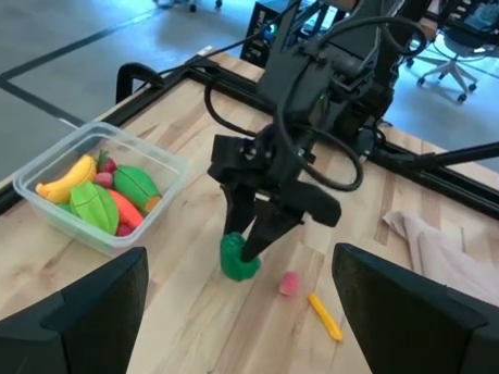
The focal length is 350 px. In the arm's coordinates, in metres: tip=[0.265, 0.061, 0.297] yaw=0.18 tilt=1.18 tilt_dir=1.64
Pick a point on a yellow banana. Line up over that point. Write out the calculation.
Yellow banana: at (54, 190)
Where the gripper would land: below the picture
Offset right in the picture ≈ -0.145 m
Offset up in the picture ≈ 0.267 m
Picture right, in the arm's axes = (cos(yaw), sin(yaw)) = (cos(0.18), sin(0.18)) = (0.984, 0.179)
Picture up, in the arm's axes = (-sin(yaw), cos(yaw)) = (-0.179, 0.984)
Move = offset right × picture right + offset up × picture up = -0.145 × (0.984, 0.179) + 0.267 × (-0.179, 0.984) = (-0.190, 0.237) m
Goal = tip + move = (0.265, 0.061) + (-0.190, 0.237) = (0.075, 0.298) m
Distance to move = √((-0.190)² + 0.237²) = 0.304 m
Lined up already (within 0.02 m)? 0.304 ≥ 0.02, so no
